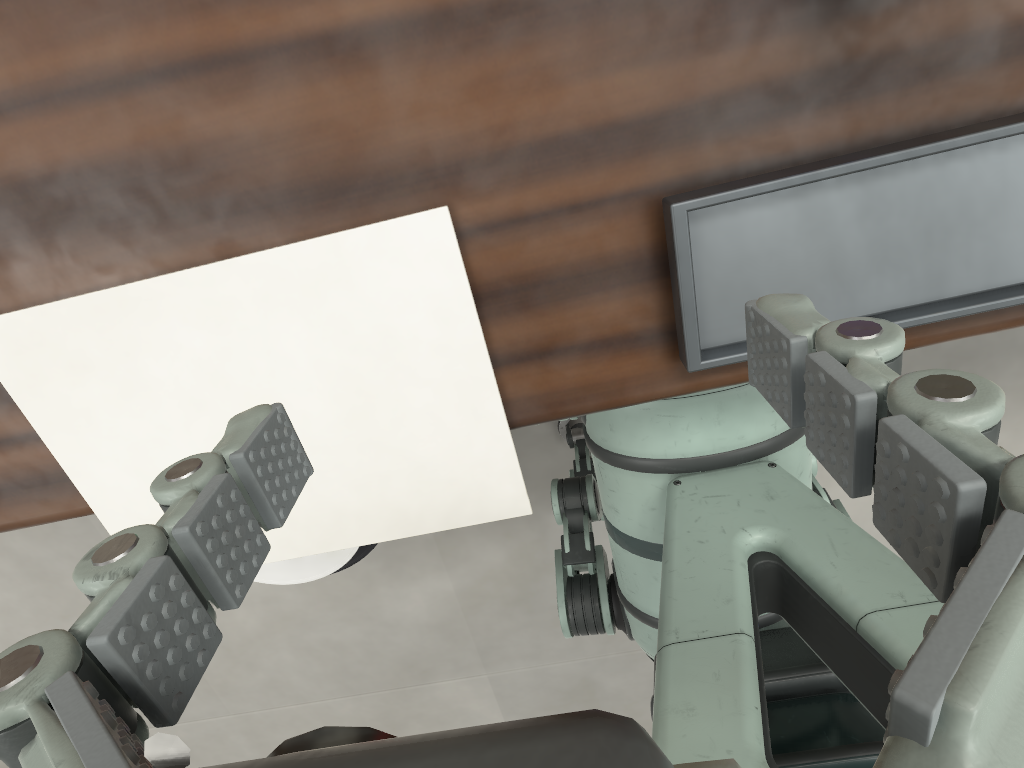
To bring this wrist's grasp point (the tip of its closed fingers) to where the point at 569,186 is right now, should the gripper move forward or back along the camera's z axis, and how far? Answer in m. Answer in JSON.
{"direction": "forward", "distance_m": 0.198}

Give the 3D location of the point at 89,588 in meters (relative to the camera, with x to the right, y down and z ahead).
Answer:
(-0.072, 0.035, 0.100)

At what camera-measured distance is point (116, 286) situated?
371mm

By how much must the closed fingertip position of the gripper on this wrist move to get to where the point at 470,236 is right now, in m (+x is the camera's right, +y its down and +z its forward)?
(-0.026, -0.092, 0.211)

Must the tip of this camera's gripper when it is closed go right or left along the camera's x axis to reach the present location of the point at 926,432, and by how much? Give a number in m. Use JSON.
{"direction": "right", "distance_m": 0.060}

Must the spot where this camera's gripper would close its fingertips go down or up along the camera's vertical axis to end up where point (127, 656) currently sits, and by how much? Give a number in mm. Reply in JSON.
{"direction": "down", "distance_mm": 40}

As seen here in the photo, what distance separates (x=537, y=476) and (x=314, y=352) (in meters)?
1.032

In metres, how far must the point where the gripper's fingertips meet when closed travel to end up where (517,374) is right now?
0.255

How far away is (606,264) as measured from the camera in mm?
369

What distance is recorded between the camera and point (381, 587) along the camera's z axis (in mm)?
1540

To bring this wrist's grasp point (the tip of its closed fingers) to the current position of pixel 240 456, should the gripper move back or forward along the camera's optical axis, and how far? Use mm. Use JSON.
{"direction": "back", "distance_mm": 20}

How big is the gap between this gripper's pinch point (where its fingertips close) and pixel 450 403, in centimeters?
26.4

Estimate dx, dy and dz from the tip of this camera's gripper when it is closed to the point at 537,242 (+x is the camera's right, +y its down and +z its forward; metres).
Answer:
(0.015, -0.089, 0.213)

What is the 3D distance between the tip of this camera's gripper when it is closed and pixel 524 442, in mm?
1192

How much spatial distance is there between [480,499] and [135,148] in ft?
1.035

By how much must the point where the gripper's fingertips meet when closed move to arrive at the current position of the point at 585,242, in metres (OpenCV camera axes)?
(0.045, -0.089, 0.213)

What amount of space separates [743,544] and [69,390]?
546 mm

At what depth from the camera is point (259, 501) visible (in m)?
0.136

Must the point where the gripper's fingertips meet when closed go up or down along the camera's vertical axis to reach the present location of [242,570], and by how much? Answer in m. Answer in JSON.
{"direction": "down", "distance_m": 0.037}

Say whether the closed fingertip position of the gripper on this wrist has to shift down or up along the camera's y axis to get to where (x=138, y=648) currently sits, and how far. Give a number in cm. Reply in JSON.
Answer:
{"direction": "down", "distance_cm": 4.0}
